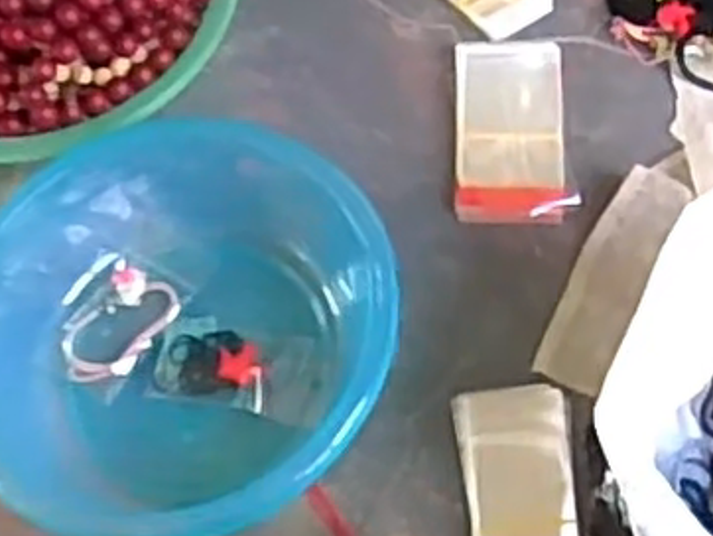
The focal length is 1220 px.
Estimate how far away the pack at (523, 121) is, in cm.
74.6
